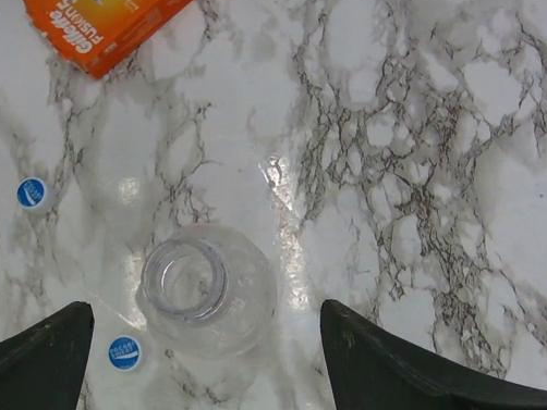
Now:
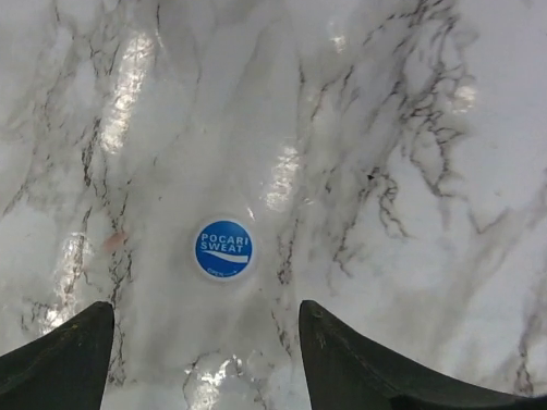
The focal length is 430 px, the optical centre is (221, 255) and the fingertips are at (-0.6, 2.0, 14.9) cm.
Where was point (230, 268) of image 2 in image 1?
[131, 360]
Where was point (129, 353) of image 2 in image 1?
out of view
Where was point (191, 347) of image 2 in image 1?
out of view
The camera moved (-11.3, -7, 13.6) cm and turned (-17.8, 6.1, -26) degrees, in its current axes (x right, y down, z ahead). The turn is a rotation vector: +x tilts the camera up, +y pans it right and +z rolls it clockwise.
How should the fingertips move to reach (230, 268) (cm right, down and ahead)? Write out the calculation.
Match in image 1: (131, 360)
Lens distortion: small
Without the rotation = (131, 360) rotated by (17.8, -6.1, 26) degrees = (77, 169)
Disparity in x = 77 − 230 = -153 px
Pixels from centre = 77 − 221 = -144 px
Depth = (focal length × move right − pixels from centre × move ahead) ÷ disparity = (430 × (-11.3) − (-144) × 13.6) ÷ (-153) = (-4859 − (-1958.4)) ÷ (-153) = -2900.6 ÷ (-153) = 19.0 cm
Right of the camera = (x − centre x) × depth ÷ focal length = (230 − 221) × 19.0 ÷ 430 = 0.4 cm
Down from the camera = (y − centre y) × depth ÷ focal length = (268 − 255) × 19.0 ÷ 430 = 0.6 cm
From the fingertips = (right, down, depth) − fingertips = (0.4, 0.6, 19.0) − (-0.6, 2.0, 14.9) = (1.0, -1.4, 4.1) cm
Between the fingers? no
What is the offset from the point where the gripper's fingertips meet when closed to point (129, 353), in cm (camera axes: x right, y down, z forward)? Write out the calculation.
Match in image 1: out of view, so can't triangulate
Depth ≈ 20.6 cm
Right of the camera = (x − centre x) × depth ÷ focal length = (129 − 221) × 20.6 ÷ 430 = -4.4 cm
Down from the camera = (y − centre y) × depth ÷ focal length = (353 − 255) × 20.6 ÷ 430 = 4.7 cm
From the fingertips = (right, down, depth) − fingertips = (-4.4, 4.7, 20.6) − (-0.6, 2.0, 14.9) = (-3.8, 2.7, 5.7) cm
Between the fingers? no
